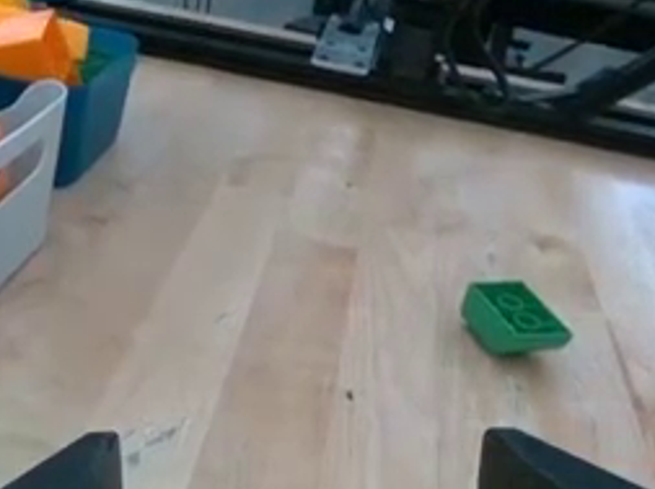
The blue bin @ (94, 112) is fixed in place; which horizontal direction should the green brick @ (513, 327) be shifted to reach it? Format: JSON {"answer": "left"}
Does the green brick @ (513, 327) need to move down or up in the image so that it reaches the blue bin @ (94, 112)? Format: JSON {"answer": "up"}
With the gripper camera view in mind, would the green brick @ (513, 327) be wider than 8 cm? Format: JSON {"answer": false}
